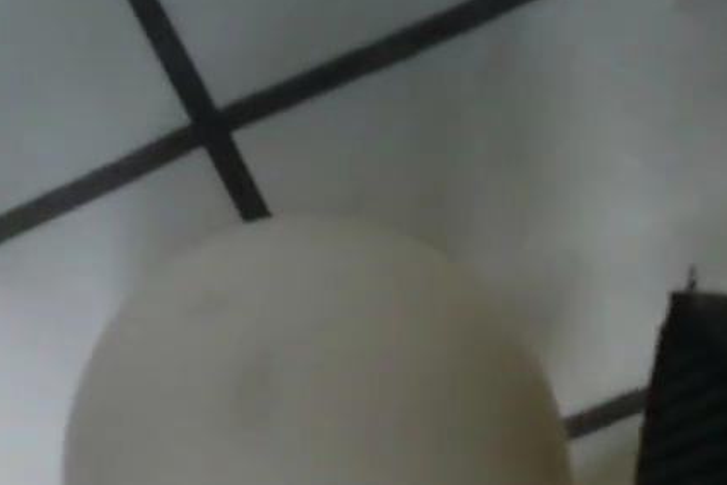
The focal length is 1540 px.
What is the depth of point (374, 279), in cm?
11.4
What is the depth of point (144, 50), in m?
0.13
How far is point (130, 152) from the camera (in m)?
0.14
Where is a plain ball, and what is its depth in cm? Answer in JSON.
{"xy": [316, 453], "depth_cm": 10.5}
